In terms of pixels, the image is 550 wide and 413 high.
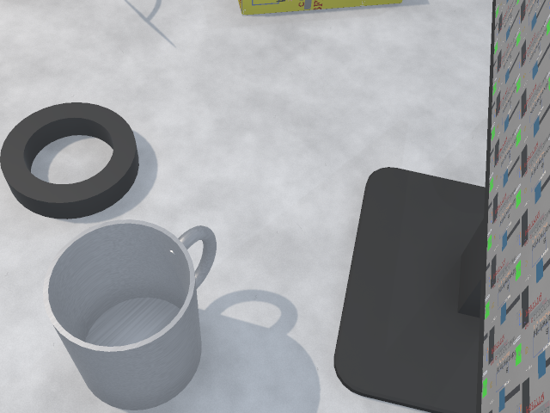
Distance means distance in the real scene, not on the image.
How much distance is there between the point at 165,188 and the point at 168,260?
0.14m

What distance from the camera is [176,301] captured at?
482 mm

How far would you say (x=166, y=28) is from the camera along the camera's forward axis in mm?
683

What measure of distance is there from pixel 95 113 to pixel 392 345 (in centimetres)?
33.5

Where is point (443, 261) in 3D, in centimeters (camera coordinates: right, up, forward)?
(14.3, -4.7, 52.1)

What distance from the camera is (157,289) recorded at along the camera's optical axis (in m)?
0.48

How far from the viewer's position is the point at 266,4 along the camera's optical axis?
2.291ft

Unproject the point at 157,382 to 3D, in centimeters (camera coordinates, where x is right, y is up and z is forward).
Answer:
(-7.8, -11.7, 41.3)

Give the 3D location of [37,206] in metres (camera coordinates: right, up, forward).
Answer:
(-0.200, 0.000, 0.525)

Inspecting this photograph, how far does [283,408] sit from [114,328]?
14.2 centimetres

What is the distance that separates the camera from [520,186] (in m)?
0.37

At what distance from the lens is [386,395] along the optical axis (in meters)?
0.45

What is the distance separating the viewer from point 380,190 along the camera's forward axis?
56.0 centimetres

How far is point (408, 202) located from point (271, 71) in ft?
0.69

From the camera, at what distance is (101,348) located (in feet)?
1.17

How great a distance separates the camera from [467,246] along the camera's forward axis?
512 millimetres

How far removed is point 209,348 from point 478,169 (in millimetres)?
311
